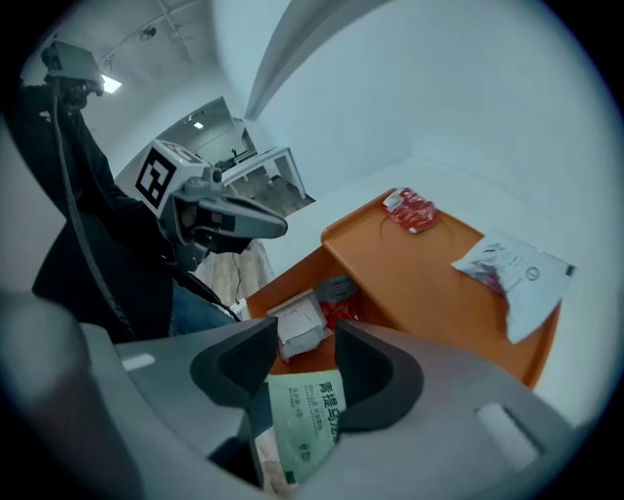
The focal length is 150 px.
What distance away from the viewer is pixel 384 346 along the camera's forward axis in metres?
0.053

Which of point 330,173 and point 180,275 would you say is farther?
point 330,173

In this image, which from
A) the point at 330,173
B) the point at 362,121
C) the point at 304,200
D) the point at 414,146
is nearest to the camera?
the point at 414,146

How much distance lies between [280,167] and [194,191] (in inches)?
107.85

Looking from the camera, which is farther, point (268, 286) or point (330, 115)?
point (330, 115)

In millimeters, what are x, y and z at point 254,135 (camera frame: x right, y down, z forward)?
(-1227, -2437, 2550)

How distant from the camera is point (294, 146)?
4.761ft

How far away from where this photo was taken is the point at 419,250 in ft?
0.433

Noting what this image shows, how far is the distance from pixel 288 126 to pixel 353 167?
3.321ft

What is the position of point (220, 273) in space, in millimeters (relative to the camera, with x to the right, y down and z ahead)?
(-1107, 286, 1621)

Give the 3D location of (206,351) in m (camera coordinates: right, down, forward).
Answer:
(-0.046, 0.045, 0.049)

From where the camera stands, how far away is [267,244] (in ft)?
1.076

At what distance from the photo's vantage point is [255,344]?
72mm

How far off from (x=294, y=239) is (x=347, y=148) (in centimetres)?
78.2

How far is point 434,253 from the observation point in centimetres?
12.4

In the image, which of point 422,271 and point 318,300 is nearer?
point 422,271

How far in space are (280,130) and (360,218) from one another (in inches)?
78.84

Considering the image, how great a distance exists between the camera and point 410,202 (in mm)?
159

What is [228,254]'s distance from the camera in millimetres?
1831

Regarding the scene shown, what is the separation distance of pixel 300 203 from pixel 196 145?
13.514 feet

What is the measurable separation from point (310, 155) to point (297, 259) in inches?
52.92

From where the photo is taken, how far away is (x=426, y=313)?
3.74 inches

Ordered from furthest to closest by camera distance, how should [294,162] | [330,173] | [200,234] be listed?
[294,162] → [330,173] → [200,234]
